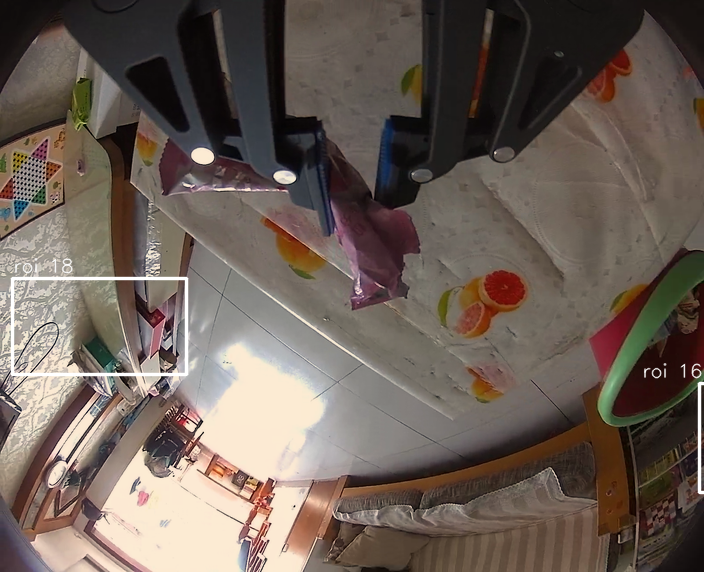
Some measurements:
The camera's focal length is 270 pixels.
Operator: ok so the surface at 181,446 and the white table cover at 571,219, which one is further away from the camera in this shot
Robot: The surface at 181,446
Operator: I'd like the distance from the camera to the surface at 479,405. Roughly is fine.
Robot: 272 mm
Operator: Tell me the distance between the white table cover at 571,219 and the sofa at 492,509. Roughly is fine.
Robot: 1105 mm
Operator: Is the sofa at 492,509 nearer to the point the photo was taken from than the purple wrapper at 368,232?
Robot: No
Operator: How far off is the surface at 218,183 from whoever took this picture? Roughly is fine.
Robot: 104 mm
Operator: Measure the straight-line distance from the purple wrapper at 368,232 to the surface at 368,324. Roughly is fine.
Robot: 163 mm
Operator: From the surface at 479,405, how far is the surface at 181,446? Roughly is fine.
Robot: 2955 mm
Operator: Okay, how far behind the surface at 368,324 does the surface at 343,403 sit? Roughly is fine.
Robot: 909 mm
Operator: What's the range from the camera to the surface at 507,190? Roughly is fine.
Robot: 153 mm
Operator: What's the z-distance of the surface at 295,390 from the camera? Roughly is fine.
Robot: 1237 mm
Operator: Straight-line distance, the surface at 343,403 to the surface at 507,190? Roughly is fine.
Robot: 1167 mm
